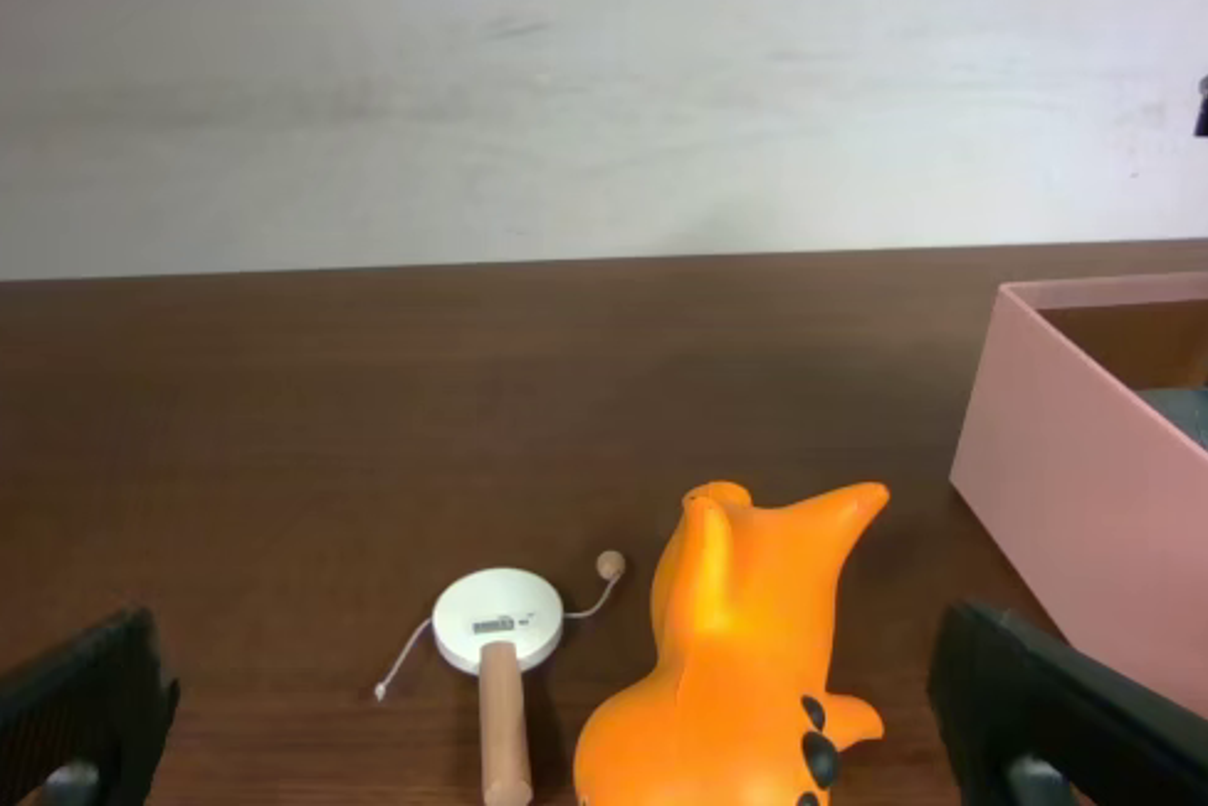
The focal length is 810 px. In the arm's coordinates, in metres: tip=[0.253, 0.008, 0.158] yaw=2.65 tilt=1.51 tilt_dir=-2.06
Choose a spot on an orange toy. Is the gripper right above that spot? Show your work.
Orange toy: pixel (729, 730)
Spot straight below the gripper: below the picture
Error right in the picture: about 0.040 m
Error up in the picture: about 0.067 m
Picture right, in the arm's axes = (cos(yaw), sin(yaw)) = (cos(2.65), sin(2.65)) = (-0.882, 0.472)
Picture up, in the arm's axes = (-sin(yaw), cos(yaw)) = (-0.472, -0.882)
Move = error right * picture right + error up * picture up = 0.040 * (-0.882, 0.472) + 0.067 * (-0.472, -0.882) = (-0.067, -0.040) m
Target = tip + move = (0.253, 0.008) + (-0.067, -0.040) = (0.186, -0.032) m
Length of the move = sqrt((-0.067)^2 + (-0.040)^2) = 0.078 m
Lined up (within 0.02 m)? 0.078 >= 0.02, so no
